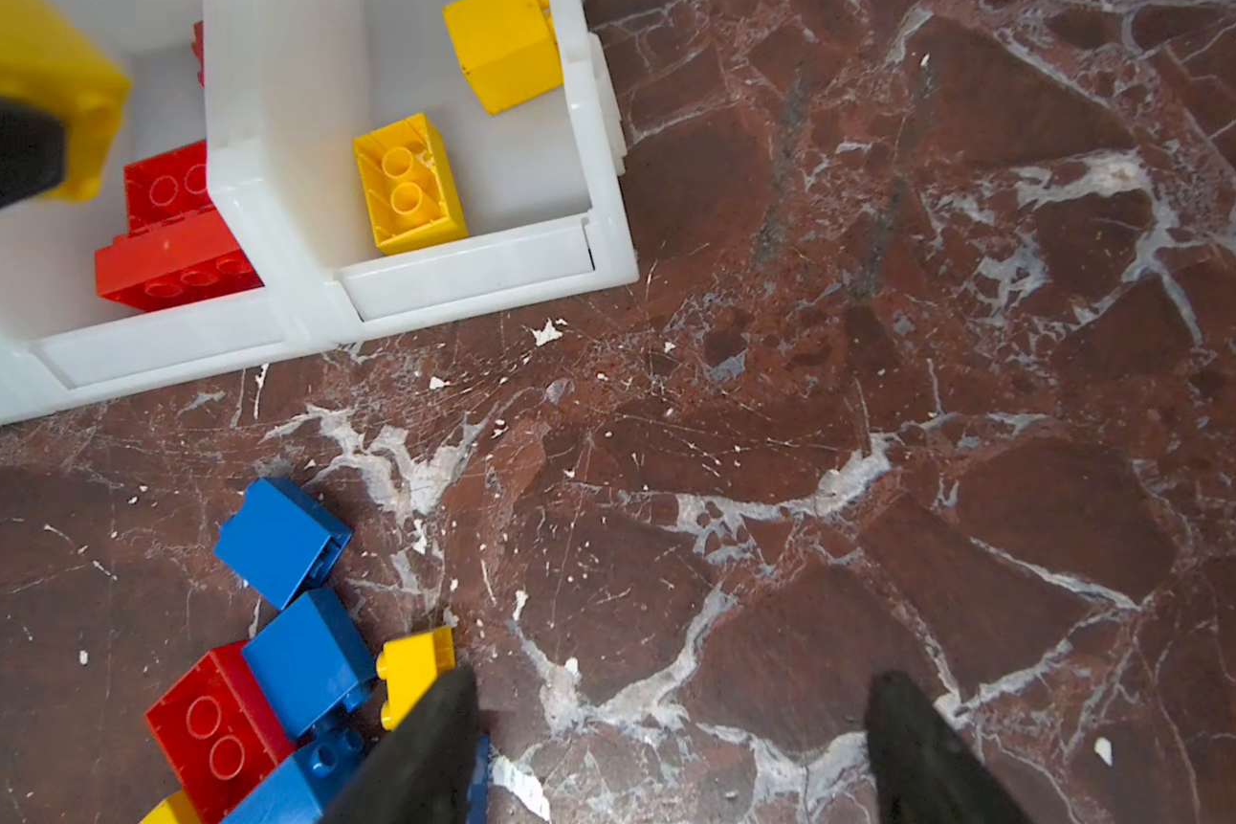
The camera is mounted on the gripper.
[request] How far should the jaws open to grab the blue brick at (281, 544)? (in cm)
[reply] 4.2
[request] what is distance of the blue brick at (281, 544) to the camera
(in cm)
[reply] 25.0
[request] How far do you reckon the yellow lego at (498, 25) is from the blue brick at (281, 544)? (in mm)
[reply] 210
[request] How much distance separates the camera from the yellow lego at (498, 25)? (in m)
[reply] 0.266
